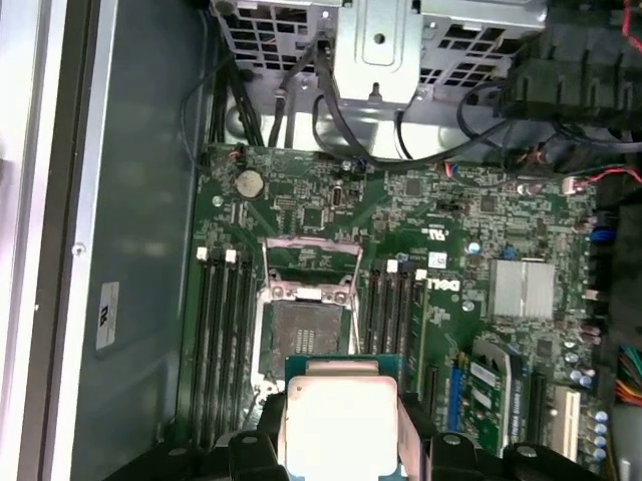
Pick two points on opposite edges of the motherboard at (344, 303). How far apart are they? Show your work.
Actual span ≈ 30.1 cm
Endpoints: (187, 294), (584, 318)
Apparent span = √((584 - 187)² + (318 - 294)²) = 398 px
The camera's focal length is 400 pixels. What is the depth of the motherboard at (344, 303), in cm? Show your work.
Distance from the camera = focal length × actual span / apparent span = 400 × 30.1 / 398 = 30.3 cm
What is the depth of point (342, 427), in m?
0.146
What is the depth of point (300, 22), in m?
0.244
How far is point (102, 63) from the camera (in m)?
0.149
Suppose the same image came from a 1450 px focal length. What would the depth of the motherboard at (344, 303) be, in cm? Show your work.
Distance from the camera = focal length × actual span / apparent span = 1450 × 30.1 / 398 = 109.7 cm
